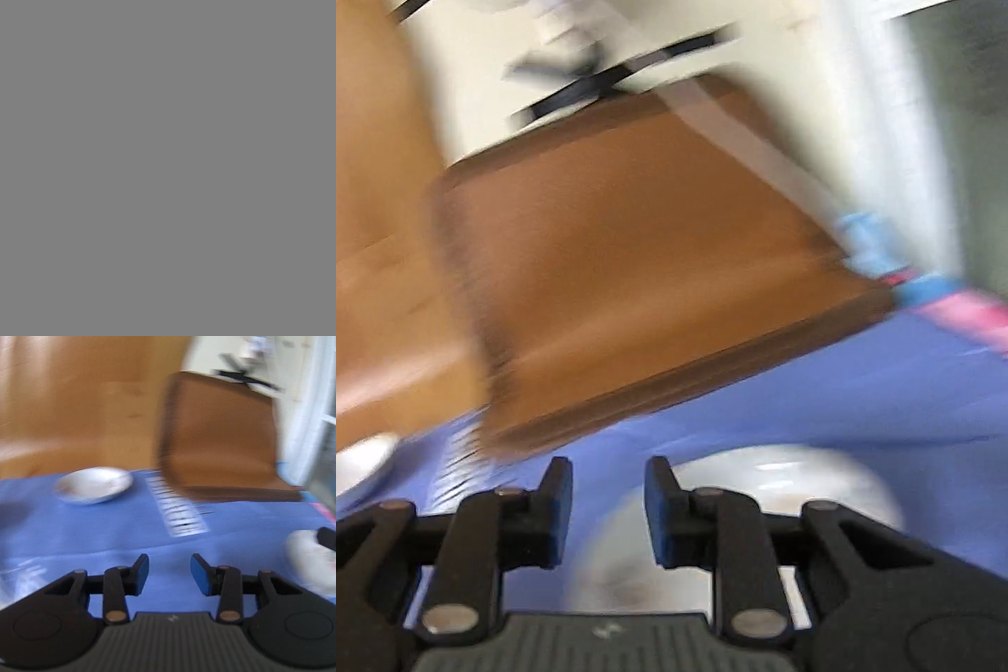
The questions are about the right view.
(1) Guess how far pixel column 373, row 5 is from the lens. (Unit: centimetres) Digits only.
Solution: 38.2
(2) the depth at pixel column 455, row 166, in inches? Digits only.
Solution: 18.0
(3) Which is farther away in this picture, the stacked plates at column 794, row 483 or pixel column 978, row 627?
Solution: stacked plates at column 794, row 483
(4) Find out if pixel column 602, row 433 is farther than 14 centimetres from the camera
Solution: yes
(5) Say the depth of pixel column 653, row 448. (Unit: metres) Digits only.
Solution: 0.299
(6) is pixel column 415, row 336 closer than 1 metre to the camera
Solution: yes
